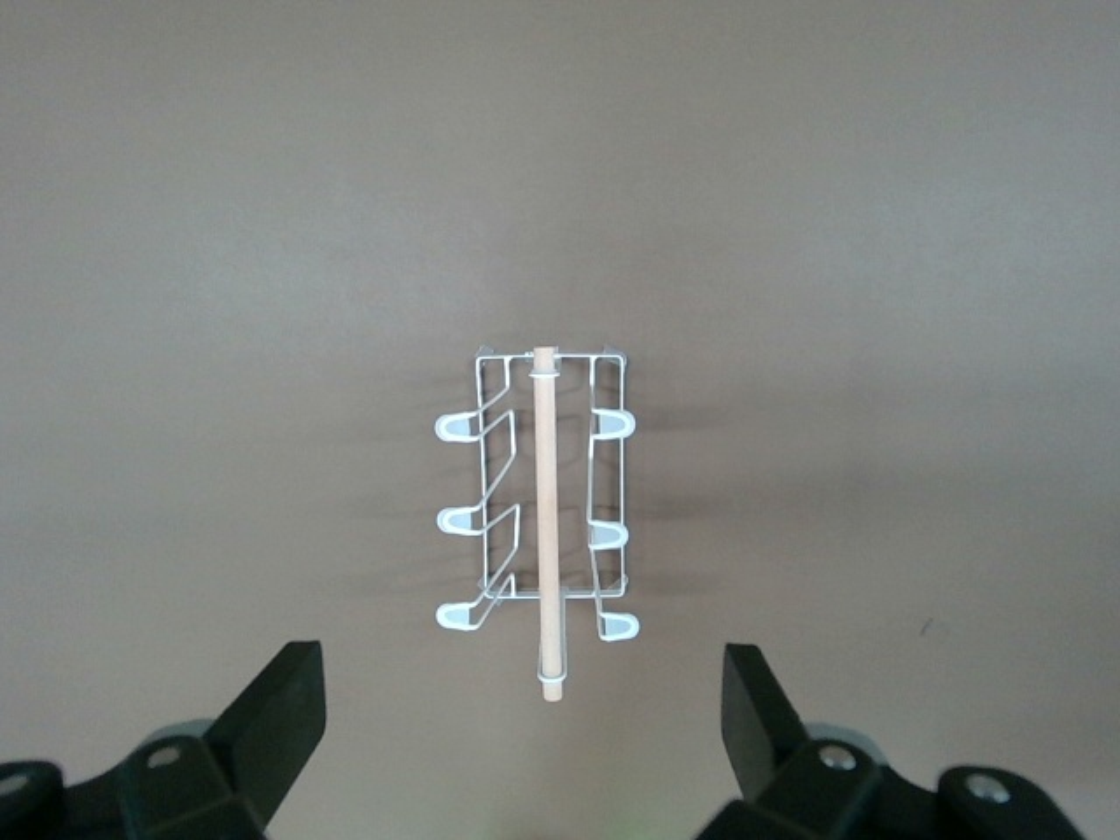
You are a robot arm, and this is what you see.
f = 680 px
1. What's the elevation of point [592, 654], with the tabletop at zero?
Its height is 0 cm.
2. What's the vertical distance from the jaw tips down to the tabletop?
The drop is 46 cm.
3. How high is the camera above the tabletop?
It's 62 cm up.
